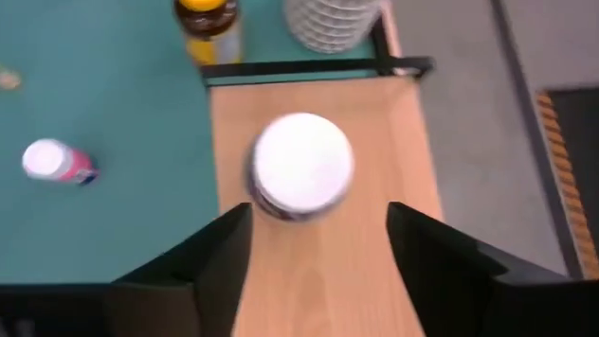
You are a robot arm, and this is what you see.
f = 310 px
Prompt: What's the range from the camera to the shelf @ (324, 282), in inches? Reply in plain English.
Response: The depth of the shelf @ (324, 282) is 9.9 inches.

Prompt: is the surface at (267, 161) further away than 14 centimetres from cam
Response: yes

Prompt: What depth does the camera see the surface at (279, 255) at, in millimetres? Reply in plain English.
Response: Relative to the camera, the surface at (279, 255) sits at a depth of 252 millimetres.

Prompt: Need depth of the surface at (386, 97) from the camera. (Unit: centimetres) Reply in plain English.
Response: The distance between the lens and the surface at (386, 97) is 29.2 centimetres.

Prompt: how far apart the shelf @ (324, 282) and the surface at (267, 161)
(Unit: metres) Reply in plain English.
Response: From the shelf @ (324, 282) to the surface at (267, 161) it is 0.119 metres.

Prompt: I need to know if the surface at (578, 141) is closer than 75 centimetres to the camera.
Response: no

